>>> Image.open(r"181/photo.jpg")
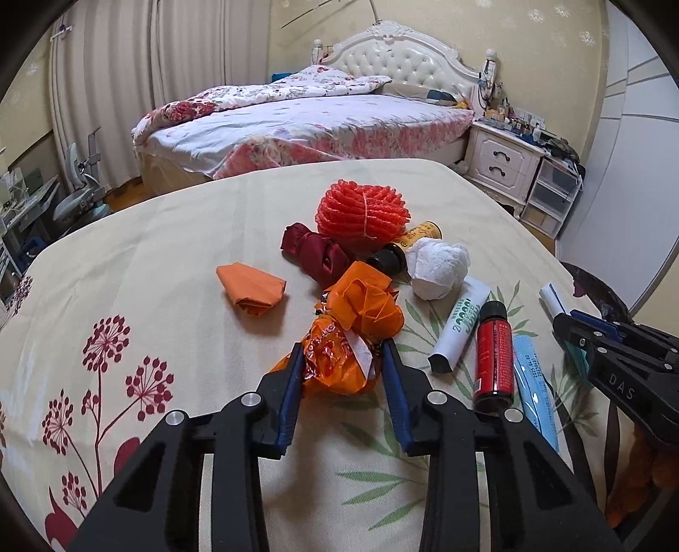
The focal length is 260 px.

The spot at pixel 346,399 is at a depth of 12.8 cm.
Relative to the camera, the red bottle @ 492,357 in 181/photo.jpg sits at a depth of 12.3 cm.
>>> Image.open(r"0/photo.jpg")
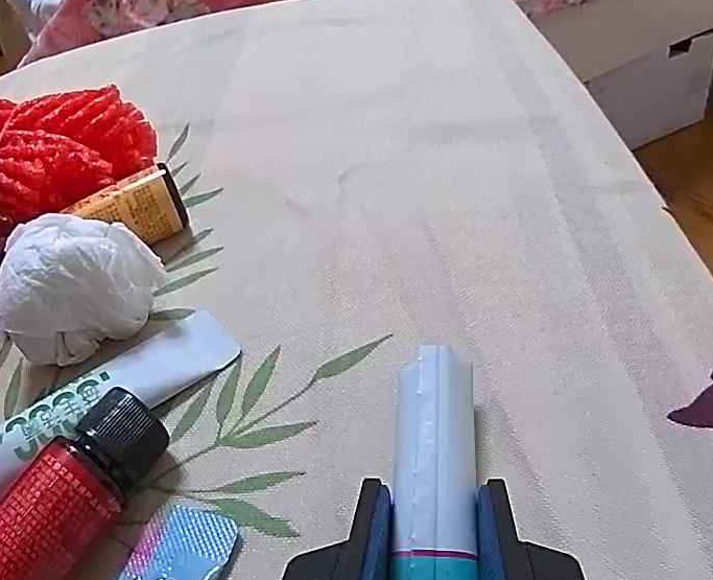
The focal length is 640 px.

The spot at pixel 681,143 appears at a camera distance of 128.0 cm.
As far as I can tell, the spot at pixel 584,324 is 15.8 cm from the camera.
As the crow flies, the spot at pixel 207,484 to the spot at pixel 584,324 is 10.1 cm.
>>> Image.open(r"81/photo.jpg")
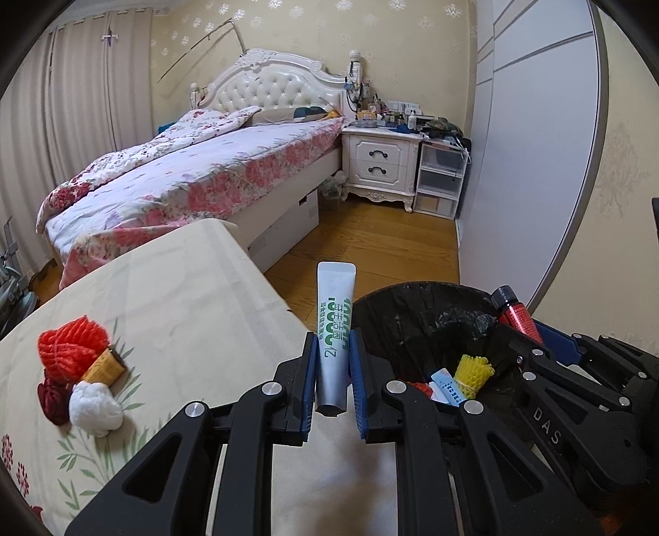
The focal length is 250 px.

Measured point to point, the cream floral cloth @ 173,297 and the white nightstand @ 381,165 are 164.5 cm apart.
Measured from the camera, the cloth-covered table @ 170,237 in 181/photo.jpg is 22.2 cm away.
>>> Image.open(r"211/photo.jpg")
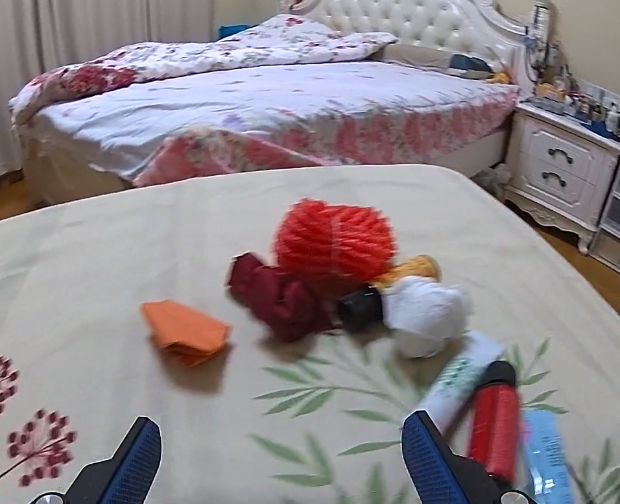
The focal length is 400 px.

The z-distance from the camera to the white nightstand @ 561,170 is 153.8 cm.
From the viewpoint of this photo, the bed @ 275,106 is 74.6 cm away.
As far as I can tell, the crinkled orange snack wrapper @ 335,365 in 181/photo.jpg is 9.9 cm from the camera.
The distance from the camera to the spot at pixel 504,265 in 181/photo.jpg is 20.7 cm.
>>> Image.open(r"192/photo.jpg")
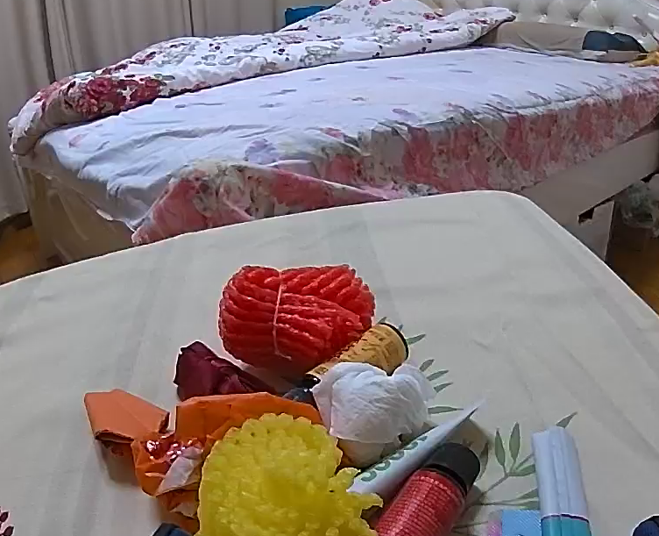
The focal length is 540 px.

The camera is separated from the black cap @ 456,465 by 18.7 cm.
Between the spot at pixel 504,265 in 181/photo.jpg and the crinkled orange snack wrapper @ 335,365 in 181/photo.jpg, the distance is 19.3 cm.
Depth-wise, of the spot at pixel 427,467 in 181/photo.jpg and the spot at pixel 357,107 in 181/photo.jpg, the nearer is the spot at pixel 427,467 in 181/photo.jpg.
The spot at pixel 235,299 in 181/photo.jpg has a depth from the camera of 14.7 cm.
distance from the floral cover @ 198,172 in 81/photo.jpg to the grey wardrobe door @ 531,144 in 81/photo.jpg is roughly 96.7 cm
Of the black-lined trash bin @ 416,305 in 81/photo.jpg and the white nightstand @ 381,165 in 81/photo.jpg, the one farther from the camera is the white nightstand.
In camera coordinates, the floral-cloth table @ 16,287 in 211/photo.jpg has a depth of 24.3 cm.
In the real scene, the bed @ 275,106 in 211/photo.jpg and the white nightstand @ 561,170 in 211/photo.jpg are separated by 144.9 cm, point to point.
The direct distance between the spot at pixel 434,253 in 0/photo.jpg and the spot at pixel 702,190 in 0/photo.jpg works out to 120.2 cm.
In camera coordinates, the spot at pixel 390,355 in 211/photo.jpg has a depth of 20.5 cm.
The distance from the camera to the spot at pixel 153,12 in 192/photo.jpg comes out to 266.9 cm.
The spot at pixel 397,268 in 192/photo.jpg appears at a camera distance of 35.9 cm.
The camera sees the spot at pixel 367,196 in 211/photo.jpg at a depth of 36.6 cm.
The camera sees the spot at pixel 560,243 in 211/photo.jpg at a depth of 163.3 cm.
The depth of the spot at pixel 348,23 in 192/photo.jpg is 235.9 cm.
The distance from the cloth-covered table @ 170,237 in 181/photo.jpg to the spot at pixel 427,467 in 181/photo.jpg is 28.7 cm.
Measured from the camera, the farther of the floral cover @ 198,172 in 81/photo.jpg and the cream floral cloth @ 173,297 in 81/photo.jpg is the floral cover.
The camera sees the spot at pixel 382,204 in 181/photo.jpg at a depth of 18.9 cm.
